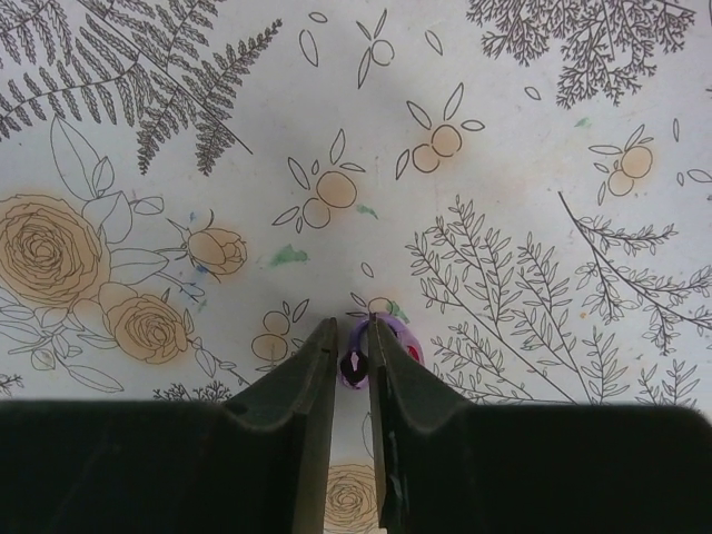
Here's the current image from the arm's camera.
Input: Check whether the distance from the camera to the point at (x=665, y=162) exceeds 90 mm. Reply YES or NO.
Output: YES.
Input: From where the camera stands, is the point at (x=166, y=275) or the point at (x=555, y=32) closer? Tell me briefly.
Output: The closer one is the point at (x=555, y=32).
Input: depth from camera for the point at (x=624, y=322)
I need it in mm. Tell me briefly.
Output: Maybe 155 mm.
Input: Which object has the greater depth, the point at (x=631, y=255) or the point at (x=419, y=435)? Tell me briefly.
Output: The point at (x=631, y=255) is further.
Input: How far away does the point at (x=85, y=381) sit from the point where this was shot (mm)? Tell me briefly.
Output: 159 mm.
Input: What's the spatial distance between the point at (x=85, y=381) and the point at (x=419, y=435) (mm)? Tell me briefly.
Output: Best guess: 158 mm.
Input: Distance between the point at (x=624, y=322) and the point at (x=631, y=255) please
I need it in mm. Tell me briefly.
Output: Just about 25 mm.
Input: For the log: distance between the point at (x=665, y=162) and the point at (x=166, y=275) (mm)? Tell me briefly.
Output: roughly 165 mm
